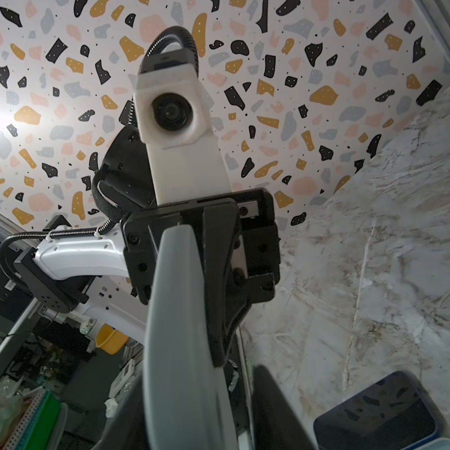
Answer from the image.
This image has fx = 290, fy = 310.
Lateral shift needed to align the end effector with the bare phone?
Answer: Right 217 millimetres
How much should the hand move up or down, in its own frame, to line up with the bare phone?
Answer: Down 276 millimetres
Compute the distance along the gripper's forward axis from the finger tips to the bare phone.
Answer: Approx. 140 millimetres
